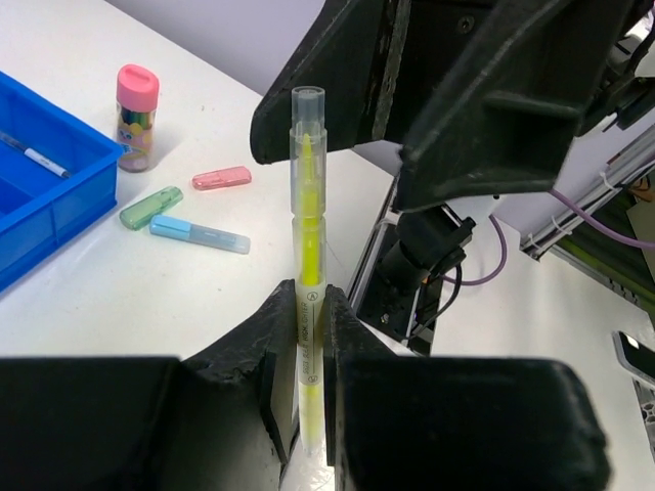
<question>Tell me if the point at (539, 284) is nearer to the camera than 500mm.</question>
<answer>No.</answer>
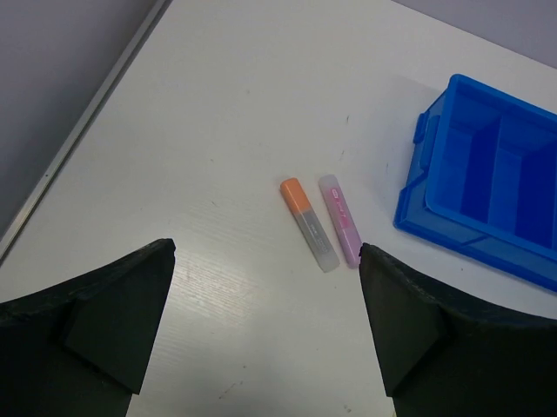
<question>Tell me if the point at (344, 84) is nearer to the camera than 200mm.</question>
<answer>No.</answer>
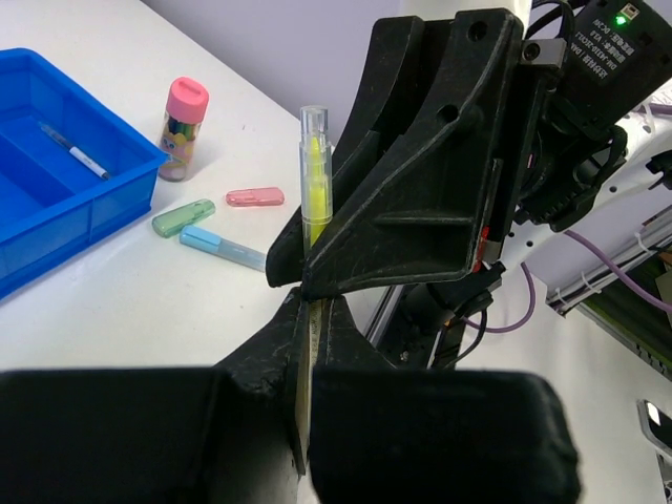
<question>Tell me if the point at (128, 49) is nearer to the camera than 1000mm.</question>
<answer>Yes.</answer>
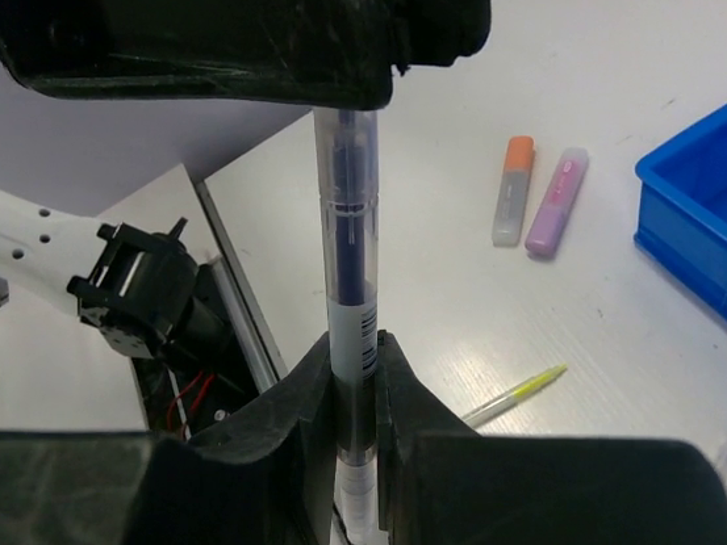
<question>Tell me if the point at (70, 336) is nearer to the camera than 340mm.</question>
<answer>No.</answer>
